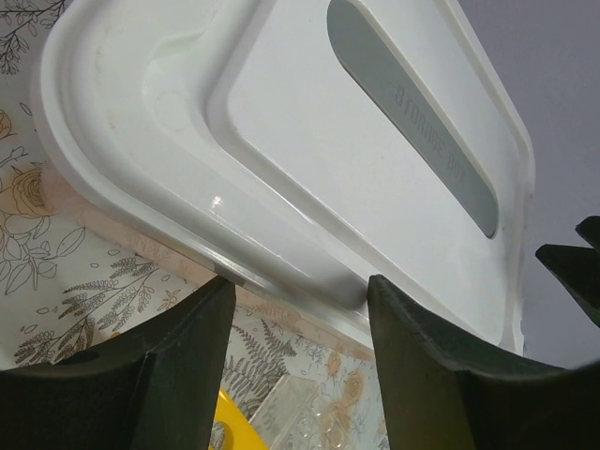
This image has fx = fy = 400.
Prompt: what's the real distance the surface at (219, 149) to the surface at (97, 129)
Response: Somewhere around 3.5 centimetres.

Prompt: Check if the surface at (97, 129) is closer to camera than the surface at (70, 209).
Response: Yep.

Prompt: Kindly provide the distance between the surface at (439, 271) and the surface at (121, 307).
Response: roughly 18.4 centimetres

Prompt: Estimate depth: the surface at (121, 307).
Response: It's about 24.3 centimetres away.

